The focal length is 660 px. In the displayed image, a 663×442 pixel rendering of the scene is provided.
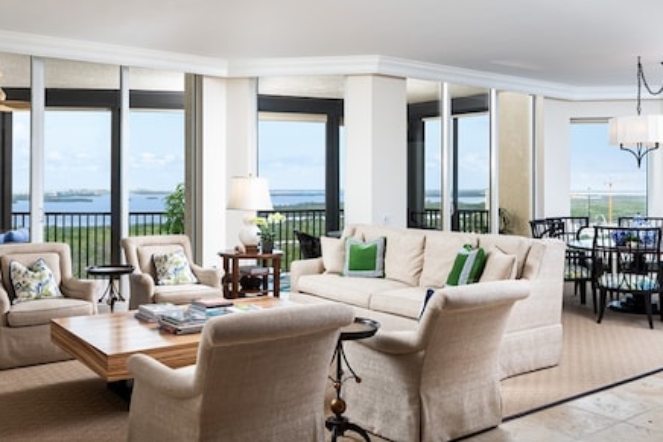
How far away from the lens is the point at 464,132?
878 centimetres

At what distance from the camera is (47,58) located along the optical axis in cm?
645

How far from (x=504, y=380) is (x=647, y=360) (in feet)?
4.36

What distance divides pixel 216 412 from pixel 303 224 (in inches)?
224

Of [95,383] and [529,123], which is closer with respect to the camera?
[95,383]

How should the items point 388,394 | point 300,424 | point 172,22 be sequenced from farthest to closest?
1. point 172,22
2. point 388,394
3. point 300,424

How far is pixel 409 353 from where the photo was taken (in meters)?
3.31

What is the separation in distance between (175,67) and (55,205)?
196 centimetres

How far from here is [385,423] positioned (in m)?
3.52

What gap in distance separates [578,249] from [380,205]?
215 cm

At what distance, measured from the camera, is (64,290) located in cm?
539

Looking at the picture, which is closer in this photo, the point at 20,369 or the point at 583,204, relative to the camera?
the point at 20,369

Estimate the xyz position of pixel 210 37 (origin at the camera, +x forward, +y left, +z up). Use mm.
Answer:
(6235, 1157, 1759)

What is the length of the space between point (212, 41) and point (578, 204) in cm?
631

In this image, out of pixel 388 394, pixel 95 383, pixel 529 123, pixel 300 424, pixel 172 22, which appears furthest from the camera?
pixel 529 123

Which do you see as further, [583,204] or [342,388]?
[583,204]

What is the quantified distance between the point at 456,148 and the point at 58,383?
5862 millimetres

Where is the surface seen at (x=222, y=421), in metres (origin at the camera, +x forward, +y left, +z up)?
(2.62, 0.43, -0.80)

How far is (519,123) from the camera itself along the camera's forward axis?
31.2ft

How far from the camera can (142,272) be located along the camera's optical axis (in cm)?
600

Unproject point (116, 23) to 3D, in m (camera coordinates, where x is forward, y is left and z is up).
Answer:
(5.69, 1.89, 1.73)

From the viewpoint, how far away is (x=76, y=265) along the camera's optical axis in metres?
7.09

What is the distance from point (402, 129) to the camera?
767 centimetres
